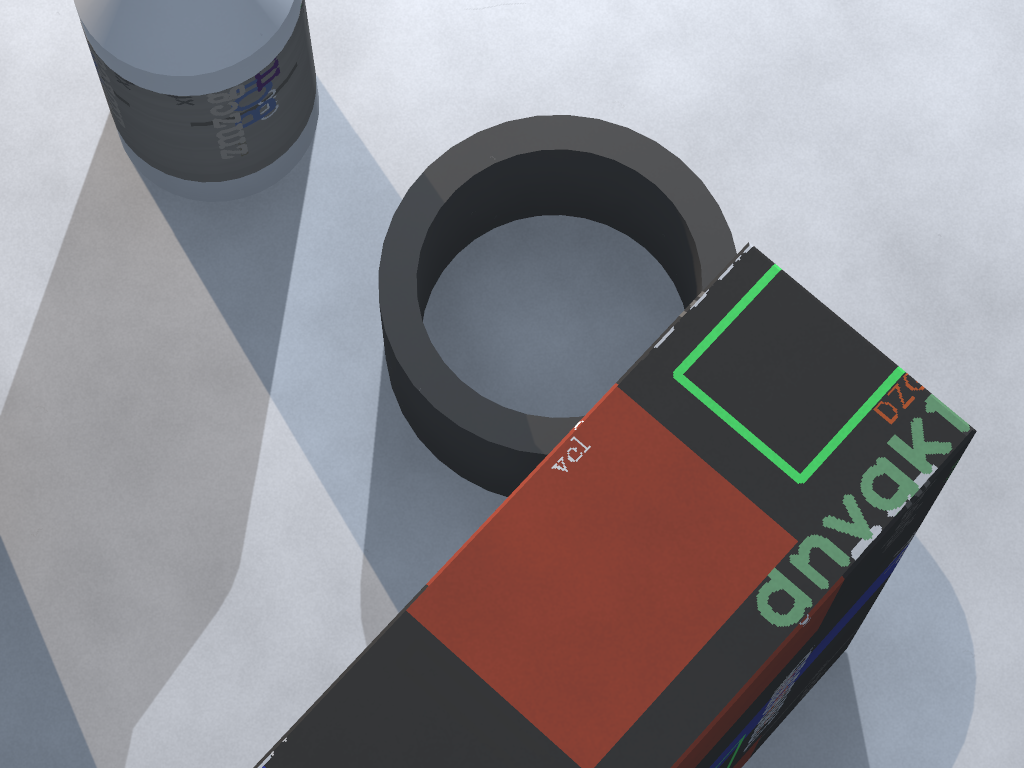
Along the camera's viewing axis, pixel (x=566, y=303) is 75.4 centimeters out.
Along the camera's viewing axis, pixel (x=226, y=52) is 67.9 centimeters out.
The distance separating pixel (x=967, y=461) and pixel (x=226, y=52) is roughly 23.5 centimeters.
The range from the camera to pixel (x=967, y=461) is 74.0 centimeters.
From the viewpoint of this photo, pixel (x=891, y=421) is 53.0 centimeters away.
